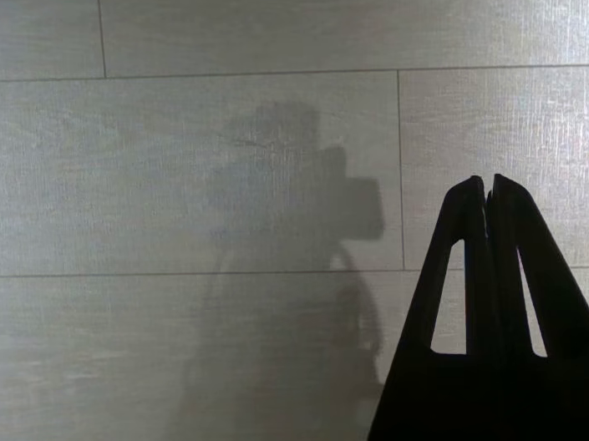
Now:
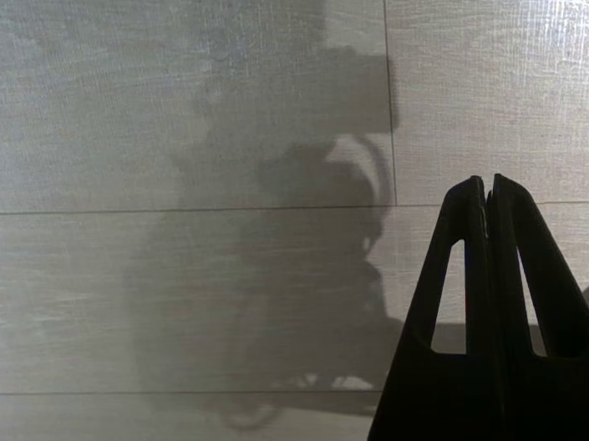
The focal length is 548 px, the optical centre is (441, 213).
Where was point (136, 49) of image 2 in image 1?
[197, 137]
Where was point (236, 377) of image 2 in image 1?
[248, 438]
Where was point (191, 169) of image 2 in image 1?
[230, 237]
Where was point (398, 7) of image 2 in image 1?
[409, 106]
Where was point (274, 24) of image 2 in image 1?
[310, 118]
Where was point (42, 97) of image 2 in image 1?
[114, 175]
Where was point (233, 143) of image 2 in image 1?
[268, 214]
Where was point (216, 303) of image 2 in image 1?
[238, 361]
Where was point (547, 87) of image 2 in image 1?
[530, 169]
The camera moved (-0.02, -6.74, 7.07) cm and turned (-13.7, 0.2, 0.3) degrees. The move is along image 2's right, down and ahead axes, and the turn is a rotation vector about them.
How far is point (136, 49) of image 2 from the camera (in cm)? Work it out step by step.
Match in image 1: (197, 137)
Lens distortion: small
Corrected for the turn = (197, 137) rotated by (13.7, -0.2, -0.3) degrees = (178, -3)
Disparity in y = -3 - 49 = -52 px
Pixels from centre = -3 - 213 = -216 px
Depth = (focal length * move down - pixels from centre * move ahead) / disparity = (548 * (-6.74) - (-216) * 7.07) / (-52) = (-3693.52 - (-1527.12)) / (-52) = -2166.4 / (-52) = 41.7 cm
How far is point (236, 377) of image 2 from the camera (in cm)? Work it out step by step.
Match in image 1: (248, 438)
Lens distortion: small
Corrected for the turn = (248, 438) rotated by (13.7, -0.2, -0.3) degrees = (259, 297)
Disparity in y = 297 - 377 = -80 px
Pixels from centre = 297 - 213 = 84 px
Depth = (focal length * move down - pixels from centre * move ahead) / disparity = (548 * (-6.74) - 84 * 7.07) / (-80) = (-3693.52 - 593.88) / (-80) = -4287.4 / (-80) = 53.6 cm
